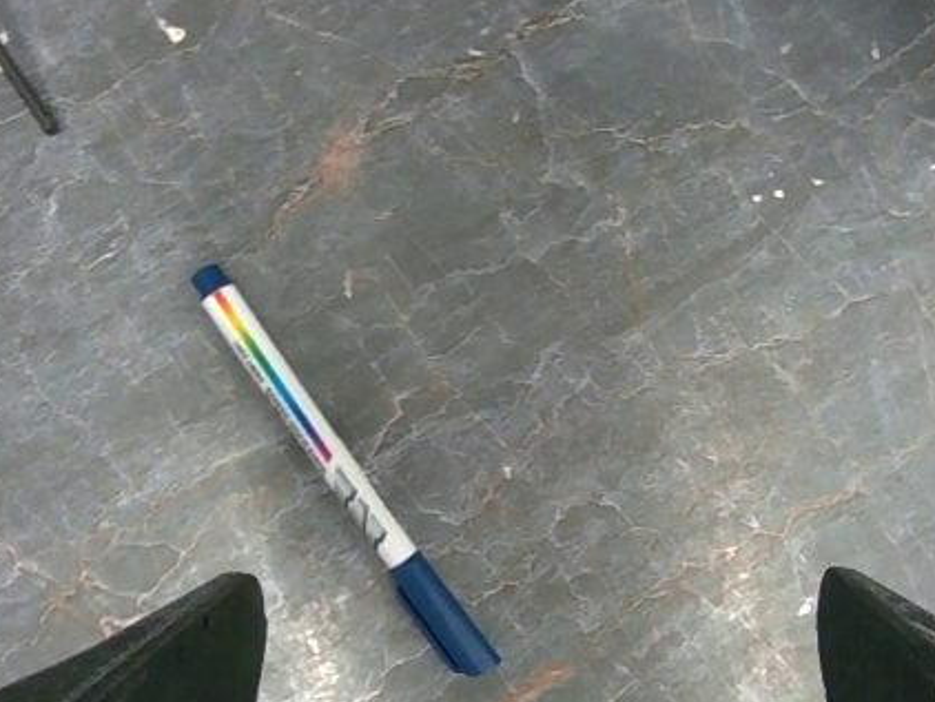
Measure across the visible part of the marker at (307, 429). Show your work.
True size ~ 14.2 cm
Edges: (195, 272), (482, 674)
Size in the image = sqrt((482 - 195)**2 + (674 - 272)**2) = 494 px
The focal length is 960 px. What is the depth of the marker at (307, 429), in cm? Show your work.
Depth = focal length * true size / size in the image = 960 * 14.2 / 494 = 27.6 cm
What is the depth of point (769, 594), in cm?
30.8
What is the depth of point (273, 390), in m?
0.271
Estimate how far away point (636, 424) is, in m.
0.297
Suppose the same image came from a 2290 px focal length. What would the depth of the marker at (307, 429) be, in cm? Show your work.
Depth = focal length * true size / size in the image = 2290 * 14.2 / 494 = 65.8 cm
